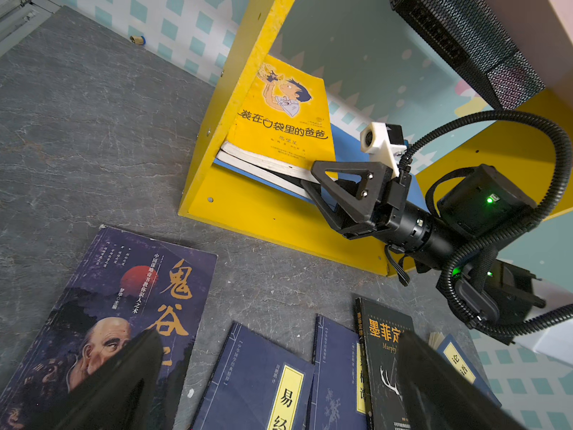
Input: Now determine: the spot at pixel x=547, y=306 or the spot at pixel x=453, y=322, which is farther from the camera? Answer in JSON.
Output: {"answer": "spot at pixel x=453, y=322"}
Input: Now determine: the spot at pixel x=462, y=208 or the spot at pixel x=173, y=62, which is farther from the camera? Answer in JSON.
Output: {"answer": "spot at pixel x=173, y=62"}
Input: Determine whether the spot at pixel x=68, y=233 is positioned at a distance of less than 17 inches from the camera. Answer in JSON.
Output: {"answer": true}
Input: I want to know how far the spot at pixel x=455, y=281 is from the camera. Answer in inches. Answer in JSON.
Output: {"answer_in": 11}
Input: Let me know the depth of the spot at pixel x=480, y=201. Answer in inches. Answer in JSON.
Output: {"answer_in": 10}
